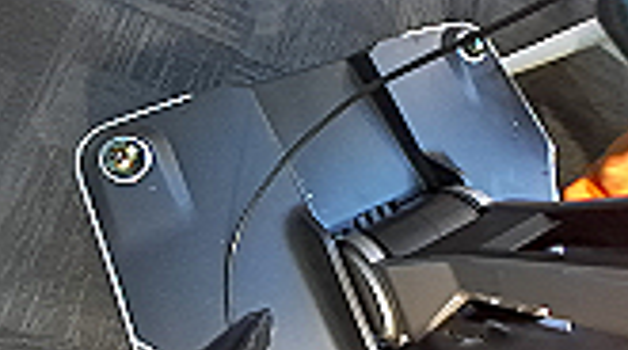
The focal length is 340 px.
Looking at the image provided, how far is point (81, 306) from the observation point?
1.879 feet

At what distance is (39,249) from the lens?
57.3cm

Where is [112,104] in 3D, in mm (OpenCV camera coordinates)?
(-387, -135, 654)

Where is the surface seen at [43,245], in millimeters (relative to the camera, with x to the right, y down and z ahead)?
(-464, 121, 575)

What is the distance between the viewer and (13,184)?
0.580 metres

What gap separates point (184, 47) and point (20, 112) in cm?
31.8

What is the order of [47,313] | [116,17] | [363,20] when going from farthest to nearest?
[363,20] → [116,17] → [47,313]

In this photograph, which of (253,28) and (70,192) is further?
(253,28)

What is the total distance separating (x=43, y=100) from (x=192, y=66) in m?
0.274

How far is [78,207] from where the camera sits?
602mm

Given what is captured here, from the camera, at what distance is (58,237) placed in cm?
58.4

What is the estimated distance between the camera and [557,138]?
916 millimetres

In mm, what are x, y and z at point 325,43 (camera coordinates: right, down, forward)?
(27, -313, 821)

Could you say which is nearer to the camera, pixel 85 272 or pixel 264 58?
pixel 85 272

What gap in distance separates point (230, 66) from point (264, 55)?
0.273 feet

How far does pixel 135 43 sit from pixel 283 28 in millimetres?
318

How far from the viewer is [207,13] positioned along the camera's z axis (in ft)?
2.473

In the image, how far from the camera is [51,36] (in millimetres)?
650

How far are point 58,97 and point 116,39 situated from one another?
15.7 centimetres

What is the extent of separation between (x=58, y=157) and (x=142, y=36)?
11.44 inches

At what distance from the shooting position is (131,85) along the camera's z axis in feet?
2.204

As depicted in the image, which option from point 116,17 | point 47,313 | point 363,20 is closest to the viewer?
point 47,313
